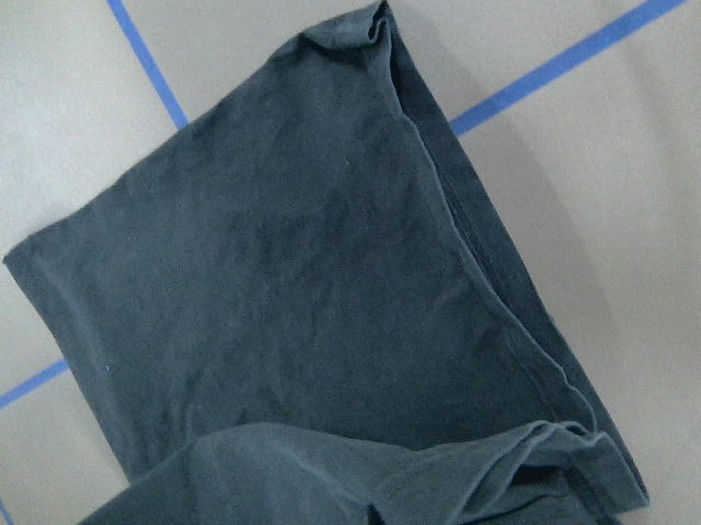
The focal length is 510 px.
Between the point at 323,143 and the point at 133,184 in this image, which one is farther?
the point at 133,184

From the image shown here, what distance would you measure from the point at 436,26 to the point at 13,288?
1.255ft

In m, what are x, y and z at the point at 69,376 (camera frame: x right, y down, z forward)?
(-0.231, 0.095, 0.415)

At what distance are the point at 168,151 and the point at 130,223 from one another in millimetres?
61

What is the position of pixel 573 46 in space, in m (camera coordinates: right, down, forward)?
(0.112, -0.109, 0.256)

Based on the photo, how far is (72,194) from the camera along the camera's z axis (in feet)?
1.226

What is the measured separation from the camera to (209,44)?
1.040 feet

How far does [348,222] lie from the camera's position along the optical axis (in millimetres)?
307

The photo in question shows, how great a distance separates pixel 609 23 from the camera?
249 millimetres

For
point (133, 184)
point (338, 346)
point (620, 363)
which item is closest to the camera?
point (620, 363)

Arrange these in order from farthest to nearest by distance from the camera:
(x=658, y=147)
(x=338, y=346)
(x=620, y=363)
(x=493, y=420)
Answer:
(x=338, y=346)
(x=493, y=420)
(x=620, y=363)
(x=658, y=147)

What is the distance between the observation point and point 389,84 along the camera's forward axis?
276 millimetres

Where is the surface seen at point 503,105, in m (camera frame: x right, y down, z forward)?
(0.081, -0.083, 0.271)

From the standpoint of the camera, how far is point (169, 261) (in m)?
0.355

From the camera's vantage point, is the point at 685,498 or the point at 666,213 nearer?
the point at 666,213

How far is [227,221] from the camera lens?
33.4 cm

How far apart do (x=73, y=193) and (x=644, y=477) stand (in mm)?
417

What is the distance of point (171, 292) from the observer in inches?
14.17

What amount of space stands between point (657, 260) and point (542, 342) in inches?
2.83

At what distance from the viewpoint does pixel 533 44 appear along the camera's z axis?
26.1cm

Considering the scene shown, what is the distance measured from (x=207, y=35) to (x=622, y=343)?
0.304 m

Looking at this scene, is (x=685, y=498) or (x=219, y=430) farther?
(x=219, y=430)

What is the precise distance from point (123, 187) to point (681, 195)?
1.115ft
